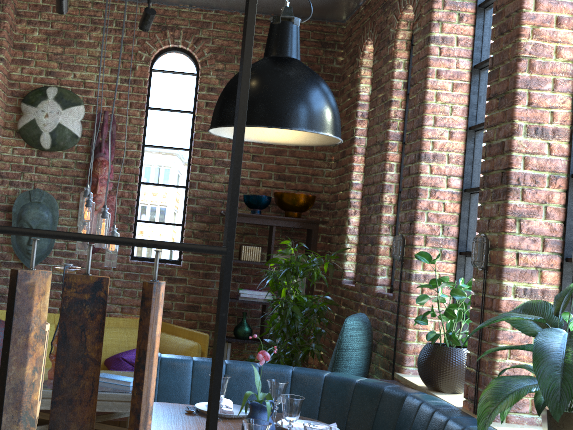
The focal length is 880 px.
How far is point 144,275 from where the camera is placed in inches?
275

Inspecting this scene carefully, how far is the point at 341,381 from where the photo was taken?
4.50m

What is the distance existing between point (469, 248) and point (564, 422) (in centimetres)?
194

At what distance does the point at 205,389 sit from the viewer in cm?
448

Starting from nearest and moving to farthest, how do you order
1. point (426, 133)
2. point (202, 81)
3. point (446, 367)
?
point (446, 367) < point (426, 133) < point (202, 81)

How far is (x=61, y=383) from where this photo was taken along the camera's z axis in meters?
1.12

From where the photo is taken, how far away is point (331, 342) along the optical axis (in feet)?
21.9

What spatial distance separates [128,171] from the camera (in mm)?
6982

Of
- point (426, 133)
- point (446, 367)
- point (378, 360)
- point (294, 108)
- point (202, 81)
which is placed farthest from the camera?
point (202, 81)

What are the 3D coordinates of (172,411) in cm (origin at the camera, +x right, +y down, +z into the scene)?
(-51, 88, 393)

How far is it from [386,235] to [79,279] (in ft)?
15.2

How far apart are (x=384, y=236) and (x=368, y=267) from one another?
27cm

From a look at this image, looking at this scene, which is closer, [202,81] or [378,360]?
[378,360]

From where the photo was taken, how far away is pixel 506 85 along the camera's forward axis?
3833 mm

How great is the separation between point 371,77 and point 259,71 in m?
3.43

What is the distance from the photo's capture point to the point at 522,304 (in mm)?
3406

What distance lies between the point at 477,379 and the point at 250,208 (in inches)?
129

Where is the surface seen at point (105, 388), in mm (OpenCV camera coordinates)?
(-1064, 1026, 5155)

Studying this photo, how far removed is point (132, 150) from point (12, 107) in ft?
3.37

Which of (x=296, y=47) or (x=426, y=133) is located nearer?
(x=296, y=47)

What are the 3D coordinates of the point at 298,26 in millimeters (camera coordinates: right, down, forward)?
(44, -739, 3459)

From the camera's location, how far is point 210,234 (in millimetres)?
7077
